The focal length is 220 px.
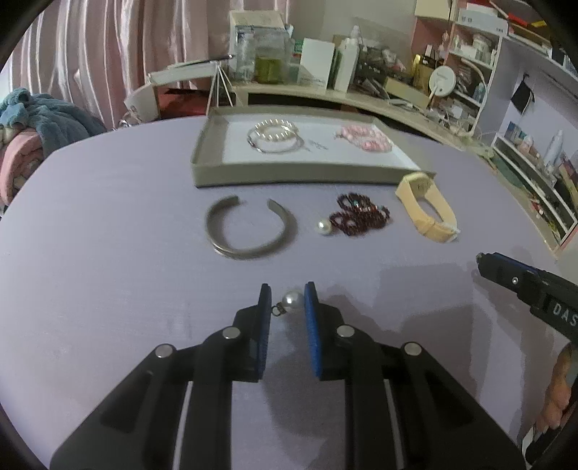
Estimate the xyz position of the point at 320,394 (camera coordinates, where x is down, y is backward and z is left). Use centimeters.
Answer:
(9.1, -10.4, -1.9)

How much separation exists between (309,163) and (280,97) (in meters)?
0.610

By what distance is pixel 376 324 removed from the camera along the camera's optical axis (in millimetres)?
136

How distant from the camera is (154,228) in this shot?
169 mm

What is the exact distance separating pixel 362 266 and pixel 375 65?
105.7 centimetres

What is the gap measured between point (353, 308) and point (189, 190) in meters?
0.184

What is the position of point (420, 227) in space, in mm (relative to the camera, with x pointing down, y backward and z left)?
(-8, -196, -134)

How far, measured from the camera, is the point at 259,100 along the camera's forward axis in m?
0.632

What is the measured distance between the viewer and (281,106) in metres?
0.329

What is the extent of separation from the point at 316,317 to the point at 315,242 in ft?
0.318

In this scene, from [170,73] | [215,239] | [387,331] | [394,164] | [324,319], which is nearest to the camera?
[324,319]

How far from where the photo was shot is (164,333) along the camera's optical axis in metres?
0.116

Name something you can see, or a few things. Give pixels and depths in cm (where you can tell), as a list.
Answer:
- pearl bracelet (274, 131)
- yellow watch (428, 212)
- dark red bead bracelet (361, 217)
- pearl earring (292, 301): 12.7 cm
- grey tray (289, 174): 21.4 cm
- pink bead bracelet (363, 138)

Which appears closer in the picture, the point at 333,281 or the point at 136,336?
the point at 136,336

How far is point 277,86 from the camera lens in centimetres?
60.0

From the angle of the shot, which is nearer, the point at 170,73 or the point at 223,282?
the point at 223,282

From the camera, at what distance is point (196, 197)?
0.199 metres

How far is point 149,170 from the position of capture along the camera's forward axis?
0.224 meters
